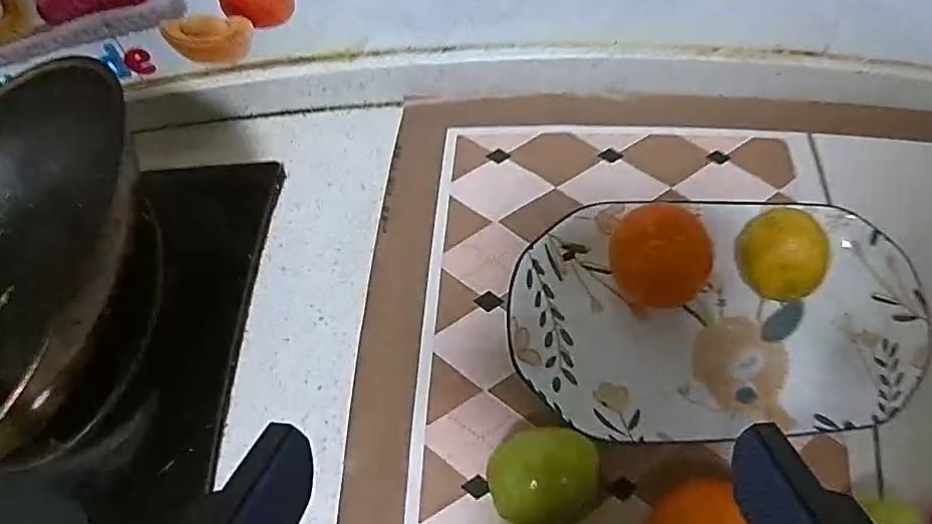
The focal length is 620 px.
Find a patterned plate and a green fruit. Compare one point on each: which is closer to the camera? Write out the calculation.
Patterned plate: pixel (841, 358), depth ≈ 35.0 cm
Green fruit: pixel (540, 472), depth ≈ 29.4 cm
Depths: 29.4 < 35.0
Closer to the camera: green fruit
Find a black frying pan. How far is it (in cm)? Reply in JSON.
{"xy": [4, 250], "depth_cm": 35.9}
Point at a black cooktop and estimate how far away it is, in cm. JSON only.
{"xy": [54, 517], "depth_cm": 31.9}
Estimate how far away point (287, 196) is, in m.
0.448
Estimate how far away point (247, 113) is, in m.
0.493
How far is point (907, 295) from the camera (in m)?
0.351
